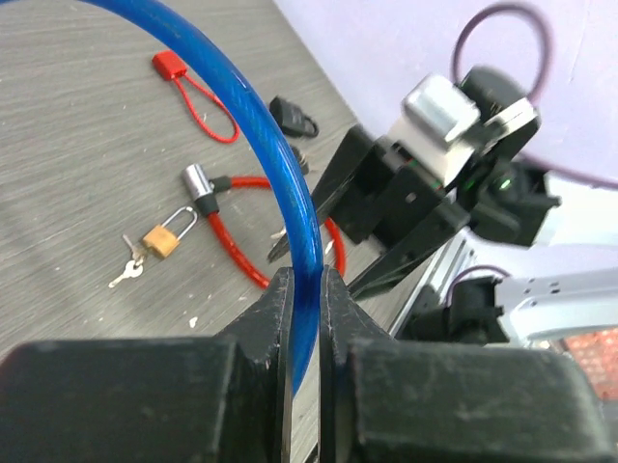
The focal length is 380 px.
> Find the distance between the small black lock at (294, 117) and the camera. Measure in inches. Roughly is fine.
23 inches
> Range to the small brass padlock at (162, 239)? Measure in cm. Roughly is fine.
39 centimetres
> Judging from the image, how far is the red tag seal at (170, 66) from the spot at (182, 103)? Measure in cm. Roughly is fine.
5 centimetres
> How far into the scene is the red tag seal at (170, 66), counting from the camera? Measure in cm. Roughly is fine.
48 centimetres
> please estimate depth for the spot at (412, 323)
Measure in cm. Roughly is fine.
58 centimetres
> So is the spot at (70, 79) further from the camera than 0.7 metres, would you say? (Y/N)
N
